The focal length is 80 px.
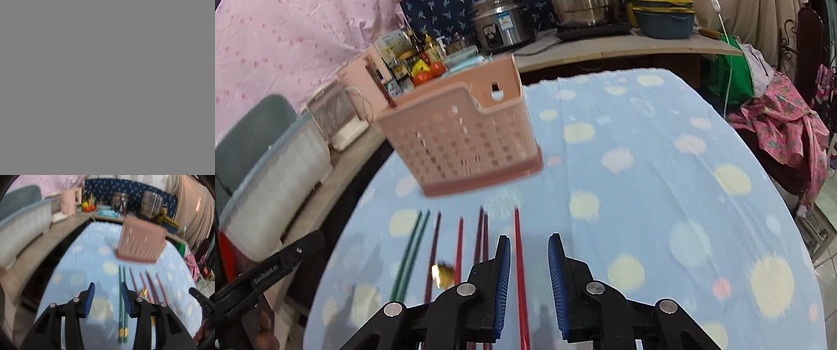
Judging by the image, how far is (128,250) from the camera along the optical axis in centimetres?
27.5

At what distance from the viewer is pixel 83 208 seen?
744 mm

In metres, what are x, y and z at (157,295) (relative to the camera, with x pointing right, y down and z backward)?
(0.162, 0.105, -0.216)

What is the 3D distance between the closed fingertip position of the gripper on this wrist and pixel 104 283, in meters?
0.104

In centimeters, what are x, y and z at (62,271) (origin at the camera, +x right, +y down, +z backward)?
(-14.7, 2.8, -23.9)

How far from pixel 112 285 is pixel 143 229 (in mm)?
183

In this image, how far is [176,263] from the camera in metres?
0.348

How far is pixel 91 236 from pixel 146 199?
30.32 inches

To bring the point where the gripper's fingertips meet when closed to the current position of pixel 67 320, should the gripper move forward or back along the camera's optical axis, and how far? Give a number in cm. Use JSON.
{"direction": "back", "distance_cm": 8.2}

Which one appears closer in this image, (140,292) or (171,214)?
(140,292)

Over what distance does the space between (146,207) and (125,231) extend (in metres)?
0.771

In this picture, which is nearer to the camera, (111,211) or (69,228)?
(69,228)

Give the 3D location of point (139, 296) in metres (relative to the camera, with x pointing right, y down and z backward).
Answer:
(0.092, 0.097, -0.212)

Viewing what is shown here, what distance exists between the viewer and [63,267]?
248mm

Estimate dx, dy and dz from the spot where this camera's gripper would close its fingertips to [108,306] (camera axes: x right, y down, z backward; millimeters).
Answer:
(2, 74, -54)

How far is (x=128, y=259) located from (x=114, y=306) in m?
0.177

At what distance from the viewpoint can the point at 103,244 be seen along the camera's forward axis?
0.357 meters

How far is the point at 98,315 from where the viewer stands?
0.546ft

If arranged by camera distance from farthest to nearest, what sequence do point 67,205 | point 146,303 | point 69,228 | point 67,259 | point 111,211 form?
1. point 111,211
2. point 67,205
3. point 69,228
4. point 67,259
5. point 146,303

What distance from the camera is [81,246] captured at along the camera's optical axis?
330mm

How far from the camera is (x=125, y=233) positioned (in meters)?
0.234

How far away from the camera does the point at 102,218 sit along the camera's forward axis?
649 millimetres

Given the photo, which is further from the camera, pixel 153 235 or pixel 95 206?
pixel 95 206

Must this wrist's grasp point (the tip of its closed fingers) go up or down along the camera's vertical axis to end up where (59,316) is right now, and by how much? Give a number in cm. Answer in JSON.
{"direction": "down", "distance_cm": 2.0}

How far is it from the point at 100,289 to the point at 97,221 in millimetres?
661

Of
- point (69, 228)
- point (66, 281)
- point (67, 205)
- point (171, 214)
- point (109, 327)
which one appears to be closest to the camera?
point (109, 327)

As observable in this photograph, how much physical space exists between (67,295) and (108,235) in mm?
346
